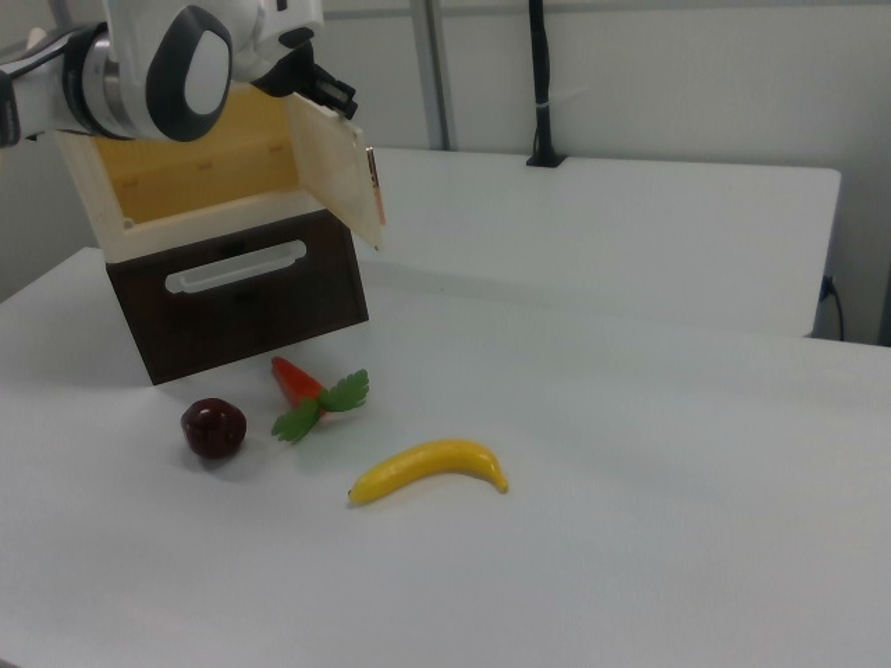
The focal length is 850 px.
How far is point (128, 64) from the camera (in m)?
0.705
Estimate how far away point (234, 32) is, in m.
0.774
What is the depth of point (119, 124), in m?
0.743
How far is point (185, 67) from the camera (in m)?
0.709
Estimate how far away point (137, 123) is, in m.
0.730
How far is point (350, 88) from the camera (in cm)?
90.4
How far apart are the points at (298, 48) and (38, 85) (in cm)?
25.0
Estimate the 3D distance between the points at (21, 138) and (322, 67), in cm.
32.2
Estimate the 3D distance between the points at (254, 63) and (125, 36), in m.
0.140
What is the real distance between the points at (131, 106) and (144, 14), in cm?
7.5
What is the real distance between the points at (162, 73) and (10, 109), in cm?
13.0
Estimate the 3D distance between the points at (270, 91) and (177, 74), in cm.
18.0
